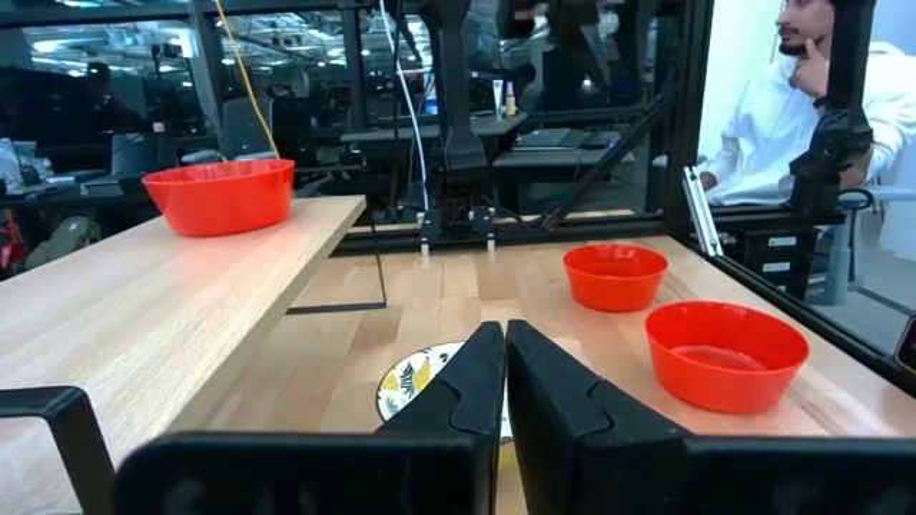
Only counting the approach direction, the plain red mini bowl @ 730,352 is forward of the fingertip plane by 27.6 centimeters.
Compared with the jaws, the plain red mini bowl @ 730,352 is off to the right.
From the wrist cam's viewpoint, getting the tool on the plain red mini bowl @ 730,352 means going down.
